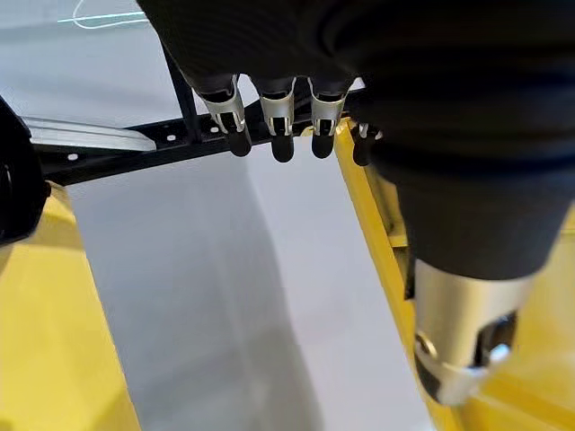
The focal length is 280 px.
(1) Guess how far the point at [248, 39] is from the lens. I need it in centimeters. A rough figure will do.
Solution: 7 cm
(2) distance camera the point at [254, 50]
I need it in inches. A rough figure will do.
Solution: 3 in
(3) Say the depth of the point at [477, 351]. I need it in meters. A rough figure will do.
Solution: 0.07 m
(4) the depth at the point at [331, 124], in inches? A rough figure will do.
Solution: 7 in
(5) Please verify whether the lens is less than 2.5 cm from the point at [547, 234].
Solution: no
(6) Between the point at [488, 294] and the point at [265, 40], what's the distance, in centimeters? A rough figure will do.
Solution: 8 cm
